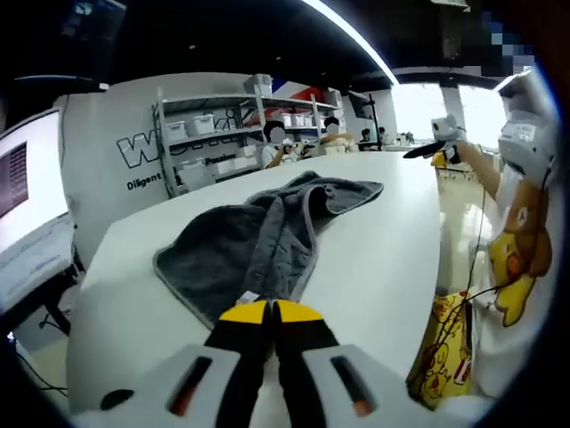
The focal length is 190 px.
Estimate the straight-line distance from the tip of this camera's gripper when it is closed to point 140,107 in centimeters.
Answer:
299.9

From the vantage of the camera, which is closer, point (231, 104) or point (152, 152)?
point (152, 152)

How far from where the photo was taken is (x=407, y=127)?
4.094 m

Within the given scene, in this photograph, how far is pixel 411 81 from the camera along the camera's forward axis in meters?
3.294

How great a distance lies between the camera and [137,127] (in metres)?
1.785

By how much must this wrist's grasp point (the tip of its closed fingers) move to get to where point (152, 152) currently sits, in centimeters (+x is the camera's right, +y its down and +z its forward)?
(-172.0, -89.2, 187.5)

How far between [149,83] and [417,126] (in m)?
6.264

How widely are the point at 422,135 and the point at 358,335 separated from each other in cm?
591.8

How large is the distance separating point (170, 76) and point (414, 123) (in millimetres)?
5915

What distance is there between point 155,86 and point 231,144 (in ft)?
5.318

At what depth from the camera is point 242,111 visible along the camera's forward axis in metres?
2.787

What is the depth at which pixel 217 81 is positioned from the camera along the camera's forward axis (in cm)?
257.3

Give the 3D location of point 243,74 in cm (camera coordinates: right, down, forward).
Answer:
(-73.5, -278.7, 289.9)

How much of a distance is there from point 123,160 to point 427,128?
6.683 metres

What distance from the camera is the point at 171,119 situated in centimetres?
194.5

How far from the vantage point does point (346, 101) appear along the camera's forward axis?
4.627 m

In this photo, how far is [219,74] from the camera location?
2.577 meters

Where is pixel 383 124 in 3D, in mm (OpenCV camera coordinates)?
(3113, -2759, 4592)

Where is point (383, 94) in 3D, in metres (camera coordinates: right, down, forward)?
(3.119, -3.684, 4.187)

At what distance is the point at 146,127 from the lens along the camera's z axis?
1879mm

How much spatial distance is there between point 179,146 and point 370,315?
250.7 centimetres
